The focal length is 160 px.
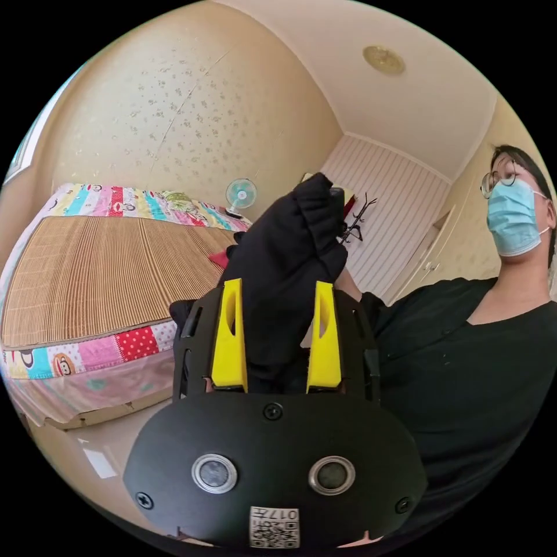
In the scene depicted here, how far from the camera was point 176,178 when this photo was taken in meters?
1.48

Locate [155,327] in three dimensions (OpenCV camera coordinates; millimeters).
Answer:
(-427, 144, 441)

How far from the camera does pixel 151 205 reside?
44.59 inches

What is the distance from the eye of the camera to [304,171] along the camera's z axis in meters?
2.80

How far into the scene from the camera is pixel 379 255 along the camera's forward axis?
2690 mm

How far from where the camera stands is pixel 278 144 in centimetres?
204.2

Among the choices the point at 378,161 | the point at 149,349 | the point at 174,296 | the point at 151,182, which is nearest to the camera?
the point at 149,349

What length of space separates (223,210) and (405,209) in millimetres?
3194

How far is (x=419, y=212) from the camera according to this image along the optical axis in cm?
221.7

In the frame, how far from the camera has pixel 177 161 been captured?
1341 millimetres

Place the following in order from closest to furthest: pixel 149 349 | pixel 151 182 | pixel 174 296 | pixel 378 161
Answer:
pixel 149 349 < pixel 174 296 < pixel 151 182 < pixel 378 161

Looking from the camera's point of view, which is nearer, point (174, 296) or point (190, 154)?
point (174, 296)

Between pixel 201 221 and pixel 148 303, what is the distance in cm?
119.2

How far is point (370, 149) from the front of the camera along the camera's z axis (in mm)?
2430

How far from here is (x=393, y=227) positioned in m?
2.52

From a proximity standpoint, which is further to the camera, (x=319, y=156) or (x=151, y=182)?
(x=319, y=156)

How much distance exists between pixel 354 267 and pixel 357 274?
134mm

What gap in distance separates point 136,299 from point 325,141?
12.948 feet

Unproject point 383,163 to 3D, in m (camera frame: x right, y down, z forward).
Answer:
(2.060, -2.447, 2.362)

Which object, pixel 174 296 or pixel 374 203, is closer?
pixel 174 296

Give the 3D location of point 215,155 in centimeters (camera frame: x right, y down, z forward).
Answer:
(-85.3, -166.5, 160.7)

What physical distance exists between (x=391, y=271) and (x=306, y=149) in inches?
109.73

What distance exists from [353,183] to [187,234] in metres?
3.19
